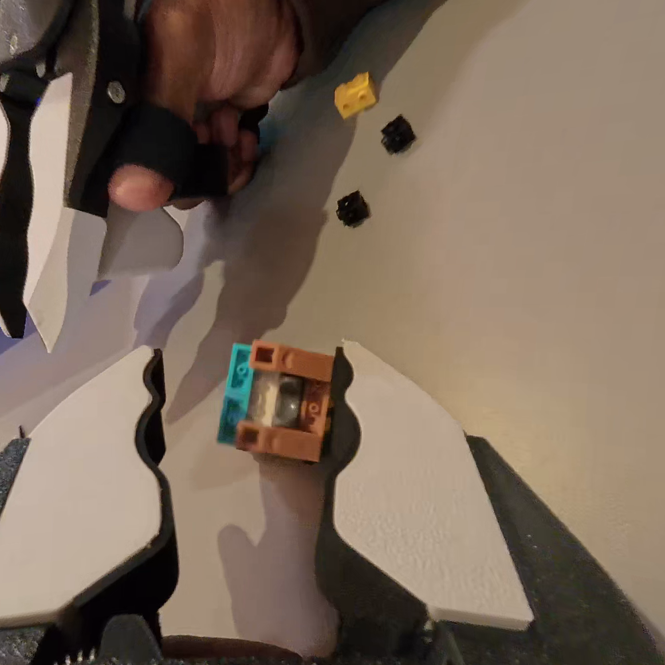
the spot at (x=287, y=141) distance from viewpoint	9.8 in
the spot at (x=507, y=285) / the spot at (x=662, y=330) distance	1.6 in
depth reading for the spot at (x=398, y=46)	9.4 in
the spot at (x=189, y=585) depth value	6.1 in
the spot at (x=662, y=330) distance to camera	5.3 in
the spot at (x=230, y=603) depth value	5.7 in
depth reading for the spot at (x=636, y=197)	6.1 in
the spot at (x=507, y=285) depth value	6.3 in
